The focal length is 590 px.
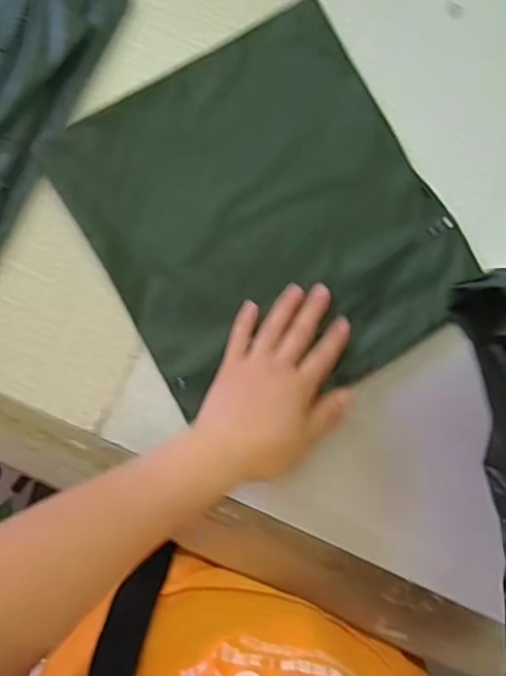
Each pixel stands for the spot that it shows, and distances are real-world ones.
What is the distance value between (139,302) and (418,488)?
277mm

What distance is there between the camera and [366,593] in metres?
0.481

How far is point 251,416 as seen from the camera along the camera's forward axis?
41.2cm

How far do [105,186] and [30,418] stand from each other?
193mm

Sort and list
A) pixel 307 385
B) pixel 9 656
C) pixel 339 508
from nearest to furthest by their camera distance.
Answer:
pixel 9 656 → pixel 307 385 → pixel 339 508

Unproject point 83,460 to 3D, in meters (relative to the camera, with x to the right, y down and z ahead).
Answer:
(-0.132, 0.094, 0.464)

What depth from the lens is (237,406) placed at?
420 millimetres

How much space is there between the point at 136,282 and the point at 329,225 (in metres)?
0.165

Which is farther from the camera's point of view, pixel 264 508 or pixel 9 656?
pixel 264 508

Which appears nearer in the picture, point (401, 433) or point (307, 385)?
point (307, 385)

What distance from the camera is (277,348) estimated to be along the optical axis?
451 millimetres

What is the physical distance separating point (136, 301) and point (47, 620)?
0.230 m

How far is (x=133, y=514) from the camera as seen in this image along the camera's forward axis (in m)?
0.362

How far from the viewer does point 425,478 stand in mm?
508

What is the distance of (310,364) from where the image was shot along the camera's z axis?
45.3cm

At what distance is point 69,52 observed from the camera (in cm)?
46.2

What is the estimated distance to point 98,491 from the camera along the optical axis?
366 mm

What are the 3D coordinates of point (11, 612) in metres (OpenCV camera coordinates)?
(-0.123, 0.140, 0.309)

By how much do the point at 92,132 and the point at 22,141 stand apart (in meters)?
0.056

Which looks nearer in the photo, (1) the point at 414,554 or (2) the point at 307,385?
(2) the point at 307,385

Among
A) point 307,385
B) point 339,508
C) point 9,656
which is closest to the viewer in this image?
point 9,656

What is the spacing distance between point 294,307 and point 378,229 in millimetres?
100

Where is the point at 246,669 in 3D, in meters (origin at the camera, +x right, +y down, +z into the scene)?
(-0.004, 0.196, 0.365)
